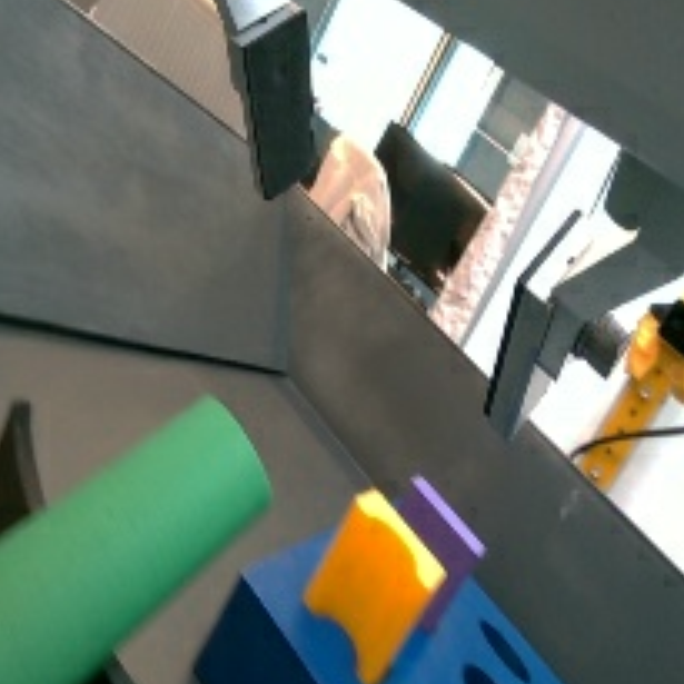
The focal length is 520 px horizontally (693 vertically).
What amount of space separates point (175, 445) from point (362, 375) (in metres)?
0.44

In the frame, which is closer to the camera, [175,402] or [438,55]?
[175,402]

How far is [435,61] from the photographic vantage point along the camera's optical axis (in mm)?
3936

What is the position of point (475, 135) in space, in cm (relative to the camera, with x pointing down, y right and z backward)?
(-112.9, 97.4, -380.6)

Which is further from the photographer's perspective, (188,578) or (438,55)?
(438,55)

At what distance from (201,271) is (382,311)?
0.21m

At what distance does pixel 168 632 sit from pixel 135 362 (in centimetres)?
21.4

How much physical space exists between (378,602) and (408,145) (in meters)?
2.75

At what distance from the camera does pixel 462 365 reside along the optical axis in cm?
57.2

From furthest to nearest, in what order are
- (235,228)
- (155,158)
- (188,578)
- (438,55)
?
(438,55) > (235,228) > (155,158) > (188,578)

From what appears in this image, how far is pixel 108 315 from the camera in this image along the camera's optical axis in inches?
16.79

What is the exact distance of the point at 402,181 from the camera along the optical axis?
2.79 metres

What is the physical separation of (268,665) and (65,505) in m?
0.12

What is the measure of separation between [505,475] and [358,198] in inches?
37.35

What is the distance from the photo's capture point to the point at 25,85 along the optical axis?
393 millimetres

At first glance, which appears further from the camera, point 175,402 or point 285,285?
point 285,285

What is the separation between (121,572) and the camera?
0.15 metres

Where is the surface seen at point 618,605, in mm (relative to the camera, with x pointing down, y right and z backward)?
(186, 260, -469)

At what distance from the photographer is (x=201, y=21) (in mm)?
1489

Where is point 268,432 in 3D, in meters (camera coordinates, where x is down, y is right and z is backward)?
(0.065, -0.070, -0.502)

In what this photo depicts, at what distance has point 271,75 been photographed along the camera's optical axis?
5.66 inches

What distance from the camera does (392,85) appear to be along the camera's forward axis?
13.945 feet

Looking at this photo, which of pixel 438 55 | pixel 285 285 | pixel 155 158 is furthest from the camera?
pixel 438 55
